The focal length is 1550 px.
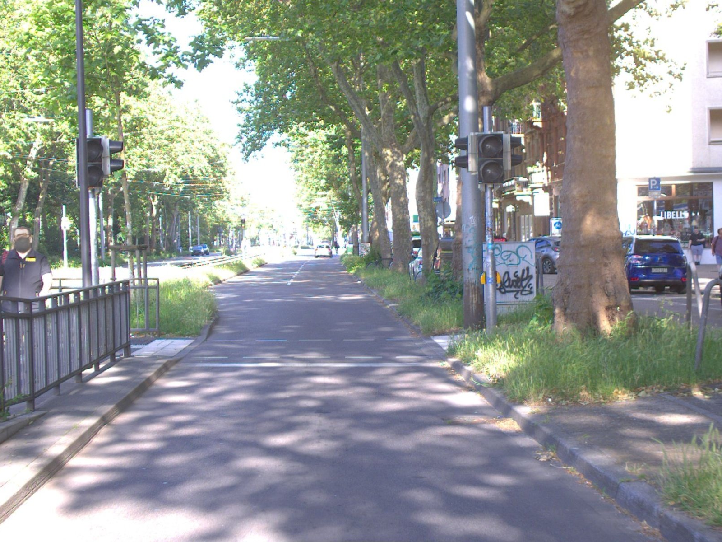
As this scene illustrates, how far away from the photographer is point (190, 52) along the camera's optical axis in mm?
29829

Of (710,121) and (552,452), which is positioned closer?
(552,452)

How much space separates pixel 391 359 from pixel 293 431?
824 cm

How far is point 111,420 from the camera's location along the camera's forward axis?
43.0 ft

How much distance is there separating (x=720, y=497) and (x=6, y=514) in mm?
3833

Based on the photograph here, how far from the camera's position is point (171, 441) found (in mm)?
12322

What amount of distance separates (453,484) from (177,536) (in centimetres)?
241

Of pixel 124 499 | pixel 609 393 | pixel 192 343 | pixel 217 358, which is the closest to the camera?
pixel 124 499

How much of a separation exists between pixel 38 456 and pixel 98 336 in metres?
6.05

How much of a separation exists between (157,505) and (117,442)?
2994 mm

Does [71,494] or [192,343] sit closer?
[71,494]

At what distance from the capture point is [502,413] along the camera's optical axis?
14.8 meters

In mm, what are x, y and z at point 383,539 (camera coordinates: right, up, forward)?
(121, -1423, 8270)

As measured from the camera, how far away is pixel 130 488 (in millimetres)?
9997

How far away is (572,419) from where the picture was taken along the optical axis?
42.6 feet

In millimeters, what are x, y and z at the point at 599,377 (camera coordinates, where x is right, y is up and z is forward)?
(2138, -946, 13920)

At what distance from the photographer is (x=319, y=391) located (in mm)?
16726

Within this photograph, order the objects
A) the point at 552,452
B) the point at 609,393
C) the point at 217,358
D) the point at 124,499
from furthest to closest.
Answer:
the point at 217,358 > the point at 609,393 > the point at 552,452 > the point at 124,499

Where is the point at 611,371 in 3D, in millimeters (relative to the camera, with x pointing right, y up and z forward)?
(2292, -914, 14180)

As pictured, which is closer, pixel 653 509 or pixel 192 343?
pixel 653 509

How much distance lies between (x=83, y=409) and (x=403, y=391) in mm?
4052

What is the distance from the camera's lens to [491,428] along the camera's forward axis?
542 inches

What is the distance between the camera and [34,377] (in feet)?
42.7
